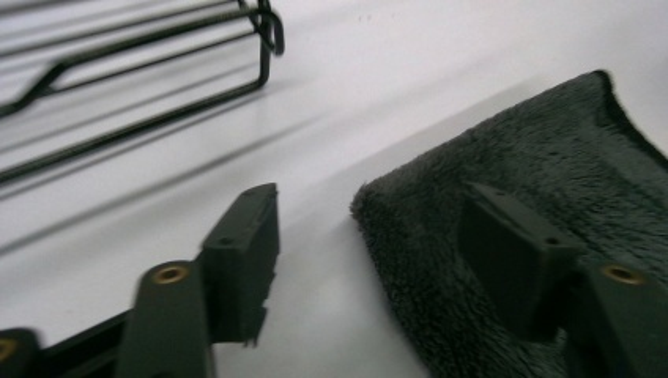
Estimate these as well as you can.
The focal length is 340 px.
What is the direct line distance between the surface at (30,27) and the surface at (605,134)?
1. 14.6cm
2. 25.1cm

2

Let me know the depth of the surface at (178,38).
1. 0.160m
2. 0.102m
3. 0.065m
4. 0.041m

1

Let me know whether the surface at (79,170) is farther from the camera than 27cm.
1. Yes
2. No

2

